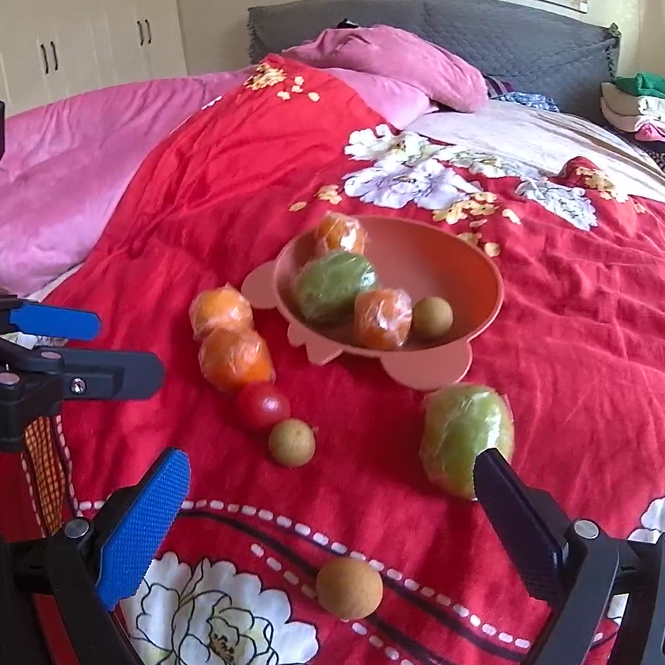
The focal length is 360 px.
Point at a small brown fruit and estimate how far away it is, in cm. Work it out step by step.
Position in the image: (292, 443)
Endpoints: (291, 418), (291, 467)
Size in pixels = 467 - 418 = 49 px
True size ≈ 2.3 cm
Distance = focal length · true size / size in pixels = 360 · 2.3 / 49 = 16.9 cm
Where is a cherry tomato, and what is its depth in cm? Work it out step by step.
Position in the image: (262, 406)
Endpoints: (250, 384), (273, 425)
Size in pixels = √((273 - 250)² + (425 - 384)²) = 47 px
True size ≈ 2.3 cm
Distance = focal length · true size / size in pixels = 360 · 2.3 / 47 = 17.6 cm
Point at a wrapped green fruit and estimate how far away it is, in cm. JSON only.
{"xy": [464, 437], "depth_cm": 13.4}
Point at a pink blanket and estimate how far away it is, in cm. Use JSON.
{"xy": [100, 165], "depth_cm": 32.1}
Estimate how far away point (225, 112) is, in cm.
35.9
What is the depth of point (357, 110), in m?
0.461
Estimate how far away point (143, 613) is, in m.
0.112
